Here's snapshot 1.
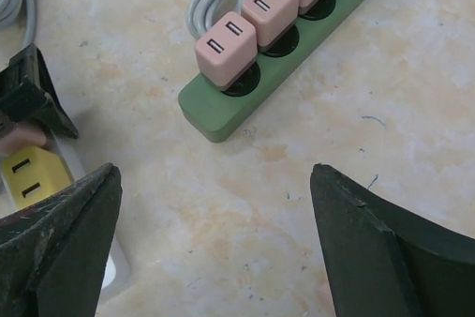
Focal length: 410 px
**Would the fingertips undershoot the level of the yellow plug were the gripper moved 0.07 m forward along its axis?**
no

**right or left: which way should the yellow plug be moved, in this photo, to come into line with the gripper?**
right

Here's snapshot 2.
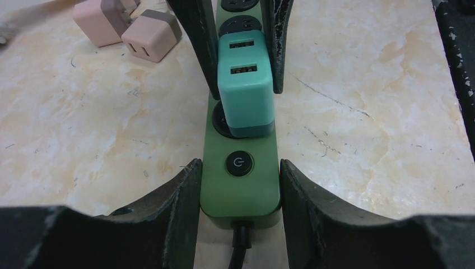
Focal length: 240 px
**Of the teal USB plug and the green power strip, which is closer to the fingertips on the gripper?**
the green power strip

